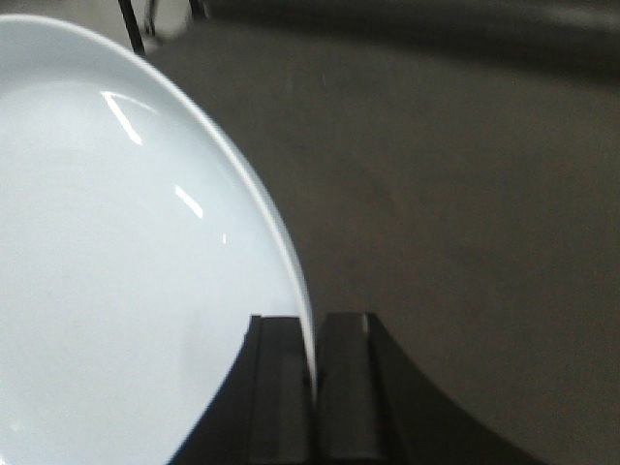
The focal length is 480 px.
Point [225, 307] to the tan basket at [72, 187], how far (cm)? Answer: No tan basket in view.
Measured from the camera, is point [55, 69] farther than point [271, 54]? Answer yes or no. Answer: No.
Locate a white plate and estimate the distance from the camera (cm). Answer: [127, 252], 16cm
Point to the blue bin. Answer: Can't see any blue bin.
